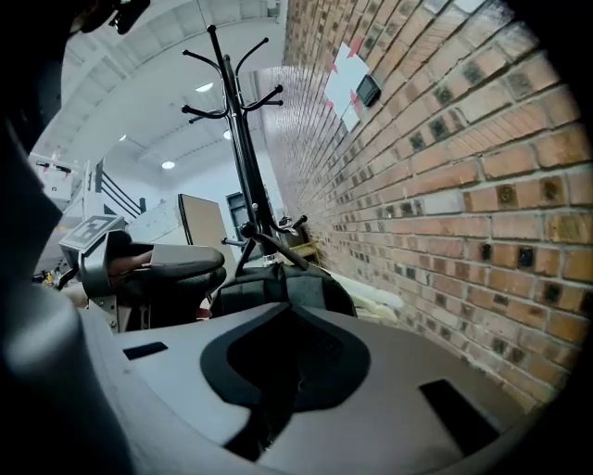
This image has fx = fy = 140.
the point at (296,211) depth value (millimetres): 2549
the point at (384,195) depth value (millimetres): 446
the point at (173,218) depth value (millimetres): 1290
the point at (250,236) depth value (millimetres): 167
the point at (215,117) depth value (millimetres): 245
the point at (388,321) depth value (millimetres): 203
